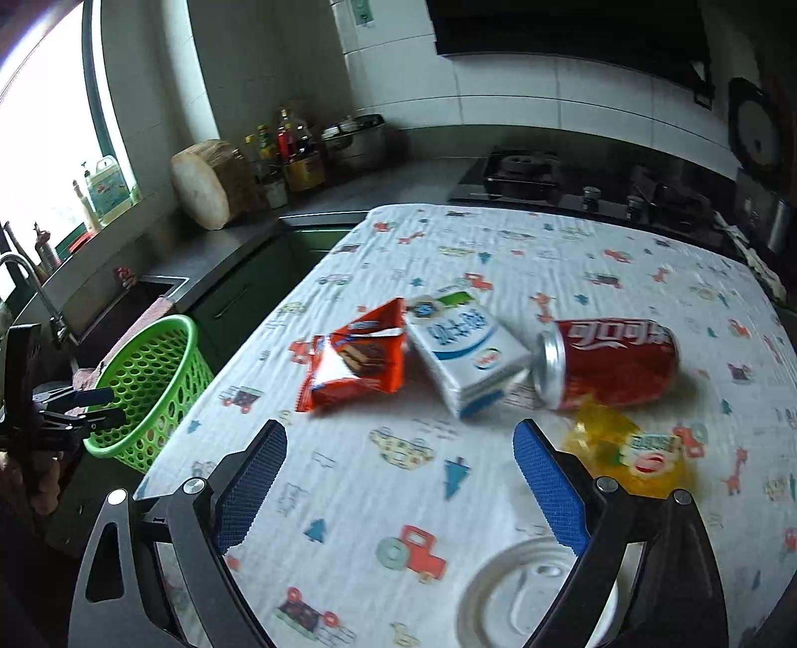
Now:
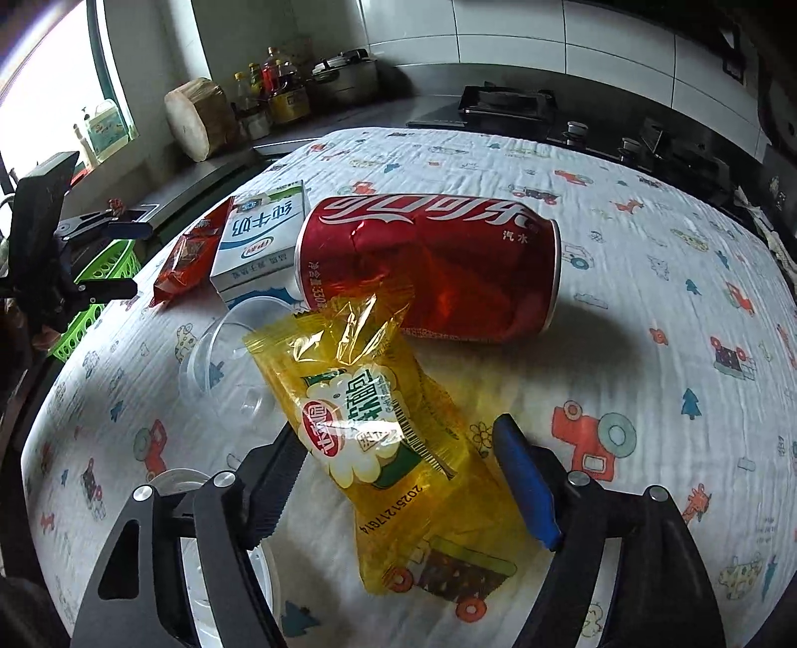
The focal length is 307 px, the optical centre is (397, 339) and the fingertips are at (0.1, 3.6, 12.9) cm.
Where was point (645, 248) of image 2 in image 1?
[681, 312]
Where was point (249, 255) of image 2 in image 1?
[487, 367]
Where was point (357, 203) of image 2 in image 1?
[589, 334]
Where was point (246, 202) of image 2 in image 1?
[417, 305]
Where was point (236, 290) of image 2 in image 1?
[475, 397]
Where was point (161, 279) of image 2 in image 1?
[335, 385]
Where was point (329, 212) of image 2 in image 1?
[575, 339]
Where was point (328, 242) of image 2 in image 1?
[585, 363]
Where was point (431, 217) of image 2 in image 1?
[631, 342]
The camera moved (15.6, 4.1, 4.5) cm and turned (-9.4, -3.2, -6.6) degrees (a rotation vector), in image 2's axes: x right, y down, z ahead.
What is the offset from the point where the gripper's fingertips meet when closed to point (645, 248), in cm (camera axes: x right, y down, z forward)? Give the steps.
Same point in image 1: (681, 312)
Lens distortion: too large to triangulate
Depth by eye ≈ 17.7 cm
Right of the camera ≈ 19.8 cm
Down from the camera ≈ -7.2 cm
Offset = (right, down, depth) - fingertips = (19.8, -7.2, 17.7) - (0.1, 3.6, 12.9) = (19.7, -10.8, 4.8) cm
Between the fingers? no
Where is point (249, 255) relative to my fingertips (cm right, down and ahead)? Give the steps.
Same point in image 1: (487, 367)
Lens distortion: too large to triangulate
Depth by eye ≈ 15.4 cm
Right of the camera ≈ -8.3 cm
Down from the camera ≈ -4.7 cm
Offset = (right, down, depth) - fingertips = (-8.3, -4.7, 15.4) - (0.1, 3.6, 12.9) = (-8.4, -8.3, 2.5) cm
Between the fingers? no
